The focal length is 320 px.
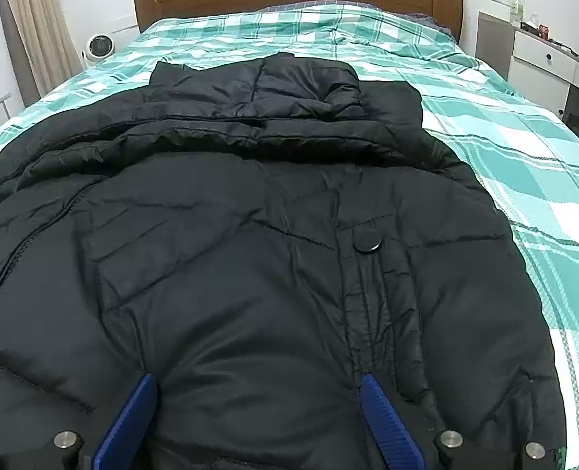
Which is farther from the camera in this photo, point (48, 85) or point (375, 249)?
point (48, 85)

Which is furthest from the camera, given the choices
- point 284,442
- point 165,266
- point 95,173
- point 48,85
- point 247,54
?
point 48,85

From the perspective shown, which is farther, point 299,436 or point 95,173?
point 95,173

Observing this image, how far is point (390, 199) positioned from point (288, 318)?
3.93 inches

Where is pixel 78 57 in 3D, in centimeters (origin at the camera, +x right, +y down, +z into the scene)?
(-157.9, -151.0, 184.9)

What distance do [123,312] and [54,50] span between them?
2610 mm

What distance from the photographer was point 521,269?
0.135m

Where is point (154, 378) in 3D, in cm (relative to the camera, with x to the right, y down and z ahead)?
(-4.6, 4.9, 9.5)

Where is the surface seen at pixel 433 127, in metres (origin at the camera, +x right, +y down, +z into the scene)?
(0.187, -0.145, 0.370)

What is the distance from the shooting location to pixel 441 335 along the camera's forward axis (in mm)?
111

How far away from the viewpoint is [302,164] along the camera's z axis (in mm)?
211

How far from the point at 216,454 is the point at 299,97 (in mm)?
280

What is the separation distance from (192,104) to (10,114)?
2.333 metres

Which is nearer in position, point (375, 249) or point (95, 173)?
point (375, 249)

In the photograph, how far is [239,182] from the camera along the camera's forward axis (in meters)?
0.184

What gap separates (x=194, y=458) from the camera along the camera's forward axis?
0.262 ft

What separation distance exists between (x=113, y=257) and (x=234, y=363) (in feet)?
0.260

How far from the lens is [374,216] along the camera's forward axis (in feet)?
0.549

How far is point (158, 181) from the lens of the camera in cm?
18.1

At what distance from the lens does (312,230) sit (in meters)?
0.158

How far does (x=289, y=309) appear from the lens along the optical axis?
12.0 cm

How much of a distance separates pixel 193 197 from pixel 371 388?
5.15 inches

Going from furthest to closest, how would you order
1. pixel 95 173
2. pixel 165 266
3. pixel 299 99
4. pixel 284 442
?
pixel 299 99 > pixel 95 173 > pixel 165 266 > pixel 284 442
